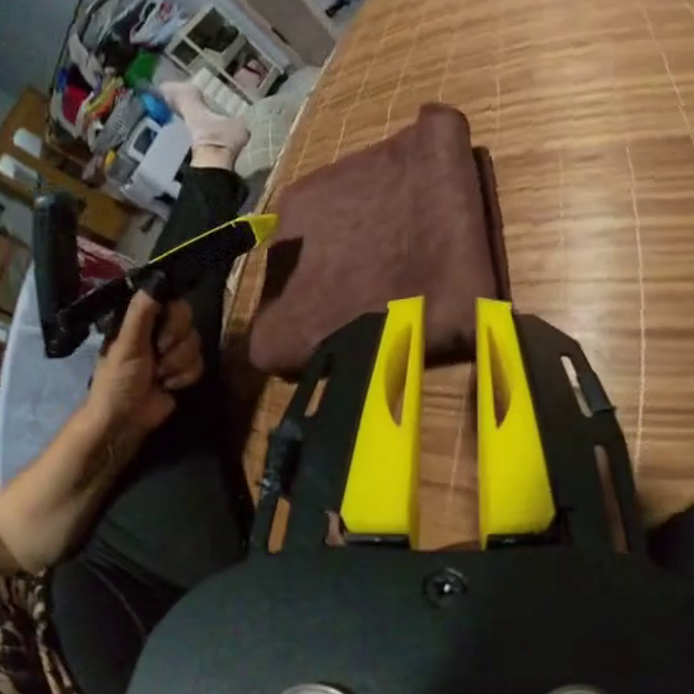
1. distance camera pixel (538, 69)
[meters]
Approx. 0.267 meters.
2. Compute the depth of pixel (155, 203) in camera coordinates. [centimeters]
Approx. 246.3 centimeters.
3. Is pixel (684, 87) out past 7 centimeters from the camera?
Yep.
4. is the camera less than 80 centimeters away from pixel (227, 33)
Nope.
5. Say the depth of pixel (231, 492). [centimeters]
Approx. 37.8 centimeters.
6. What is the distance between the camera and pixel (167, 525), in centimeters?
Approx. 32.6 centimeters.
